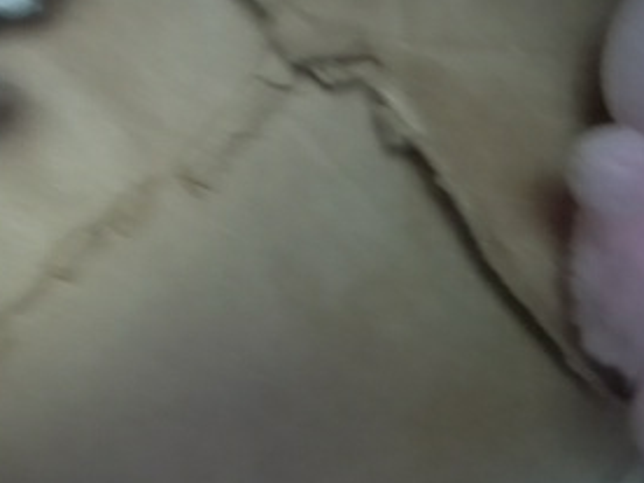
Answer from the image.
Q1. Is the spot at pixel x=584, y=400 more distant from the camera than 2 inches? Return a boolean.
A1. True

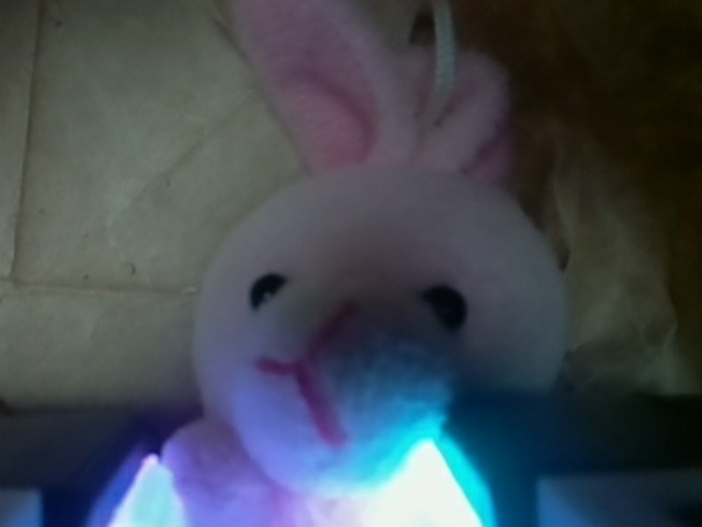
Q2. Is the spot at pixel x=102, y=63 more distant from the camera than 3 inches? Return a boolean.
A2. False

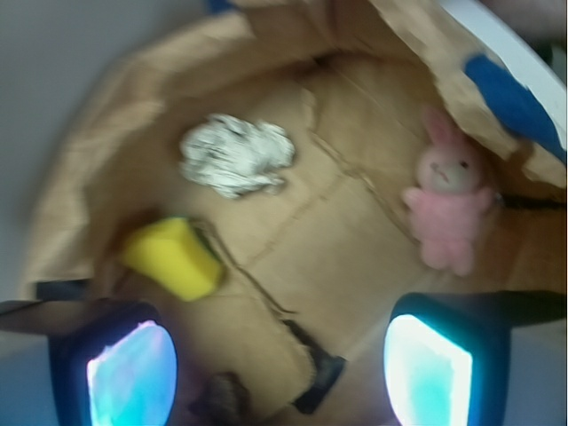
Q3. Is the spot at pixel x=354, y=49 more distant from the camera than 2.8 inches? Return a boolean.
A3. True

